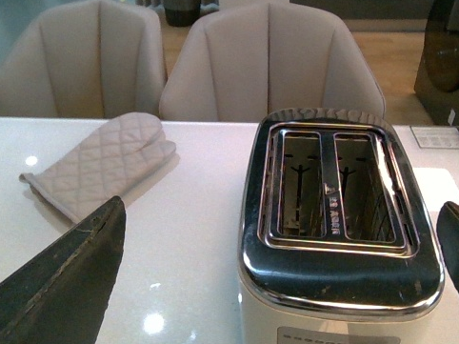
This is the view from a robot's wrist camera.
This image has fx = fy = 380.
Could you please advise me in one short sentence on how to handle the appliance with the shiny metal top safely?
Make sure it is unplugged and cool, then hold it by its sides and keep clear of the slots.
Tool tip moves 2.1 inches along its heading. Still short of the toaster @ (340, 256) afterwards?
yes
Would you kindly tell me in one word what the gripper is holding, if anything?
Nothing
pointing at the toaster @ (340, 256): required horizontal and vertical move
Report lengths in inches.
right by 2.2; down by 5.7
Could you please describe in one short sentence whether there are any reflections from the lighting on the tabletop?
Yes, there are small bright spots of light reflected on the glossy white tabletop.
